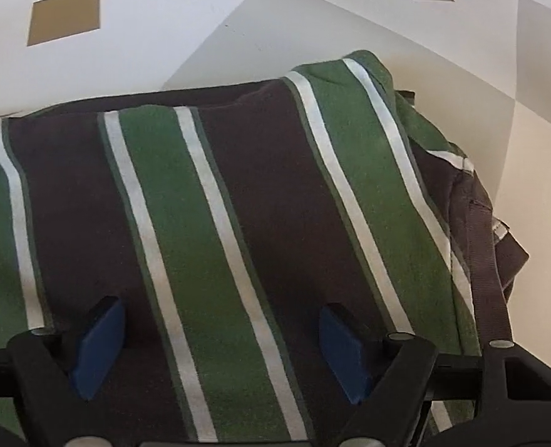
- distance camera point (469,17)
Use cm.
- 30.3 cm
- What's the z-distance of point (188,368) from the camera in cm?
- 13.7 cm
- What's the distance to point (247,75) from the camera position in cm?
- 22.7 cm
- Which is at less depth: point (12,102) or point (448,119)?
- point (12,102)
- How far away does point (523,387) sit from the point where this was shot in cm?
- 7.9 cm
